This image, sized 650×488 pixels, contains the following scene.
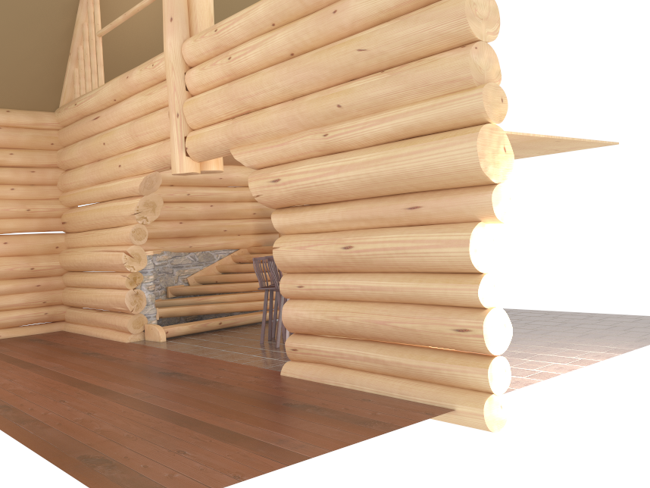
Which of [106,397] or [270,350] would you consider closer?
[106,397]

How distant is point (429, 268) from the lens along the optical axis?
6.17 meters

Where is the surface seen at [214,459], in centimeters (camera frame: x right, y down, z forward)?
(-80, 157, 494)

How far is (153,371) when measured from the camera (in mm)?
8585

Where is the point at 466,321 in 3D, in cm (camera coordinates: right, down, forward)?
(123, 67, 579)

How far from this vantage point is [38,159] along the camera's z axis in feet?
44.0

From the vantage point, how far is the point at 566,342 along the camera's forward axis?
8.74 metres

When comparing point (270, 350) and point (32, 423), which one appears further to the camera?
point (270, 350)

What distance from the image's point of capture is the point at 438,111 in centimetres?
597

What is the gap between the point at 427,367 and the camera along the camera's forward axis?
20.3ft

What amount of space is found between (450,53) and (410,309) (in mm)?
2376

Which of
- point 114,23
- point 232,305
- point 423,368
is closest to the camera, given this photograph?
point 423,368

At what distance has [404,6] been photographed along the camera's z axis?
6369 mm

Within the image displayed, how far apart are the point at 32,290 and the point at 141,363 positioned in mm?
5281

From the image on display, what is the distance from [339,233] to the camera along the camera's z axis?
720 centimetres

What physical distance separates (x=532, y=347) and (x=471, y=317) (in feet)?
10.5

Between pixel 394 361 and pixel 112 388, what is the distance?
3348 millimetres

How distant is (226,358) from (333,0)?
4.84 m

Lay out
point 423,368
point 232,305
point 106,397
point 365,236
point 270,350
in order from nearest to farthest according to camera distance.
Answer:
point 423,368
point 365,236
point 106,397
point 270,350
point 232,305

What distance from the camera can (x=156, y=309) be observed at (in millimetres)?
11808

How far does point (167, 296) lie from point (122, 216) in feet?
7.25

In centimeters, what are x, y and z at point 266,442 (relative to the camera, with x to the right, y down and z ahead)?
(-46, 155, 526)

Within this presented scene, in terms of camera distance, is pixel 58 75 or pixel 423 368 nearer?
pixel 423 368
